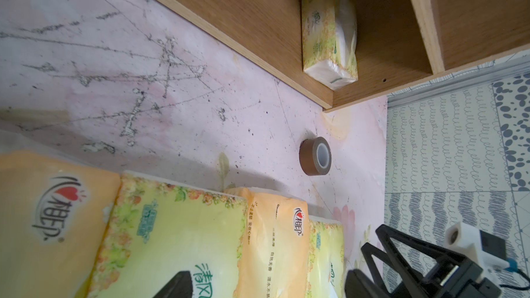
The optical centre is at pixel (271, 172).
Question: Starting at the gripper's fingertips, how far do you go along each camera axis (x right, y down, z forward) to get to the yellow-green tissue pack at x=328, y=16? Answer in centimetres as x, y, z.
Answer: (8.1, -24.8, 17.3)

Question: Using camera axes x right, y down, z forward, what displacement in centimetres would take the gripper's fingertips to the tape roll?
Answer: (6.8, -8.1, 19.9)

